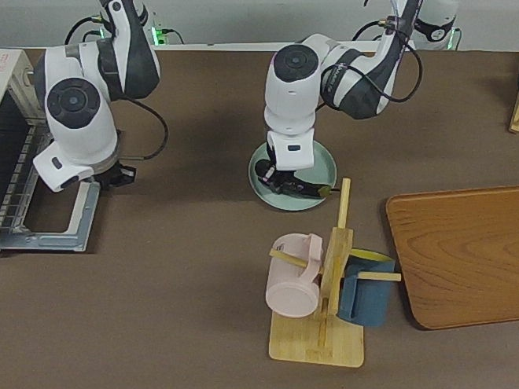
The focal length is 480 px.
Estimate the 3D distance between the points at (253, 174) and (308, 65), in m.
0.357
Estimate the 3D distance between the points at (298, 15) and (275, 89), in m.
1.278
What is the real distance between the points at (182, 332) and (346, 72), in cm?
52.4
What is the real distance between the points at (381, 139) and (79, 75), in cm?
66.1
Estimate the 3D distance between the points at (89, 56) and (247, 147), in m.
0.435
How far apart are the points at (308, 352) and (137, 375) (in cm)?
28.6
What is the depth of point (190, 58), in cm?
122.7
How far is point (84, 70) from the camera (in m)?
0.712
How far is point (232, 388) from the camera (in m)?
0.787
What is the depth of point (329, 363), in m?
0.808
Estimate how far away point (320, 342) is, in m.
0.840
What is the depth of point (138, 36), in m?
0.746
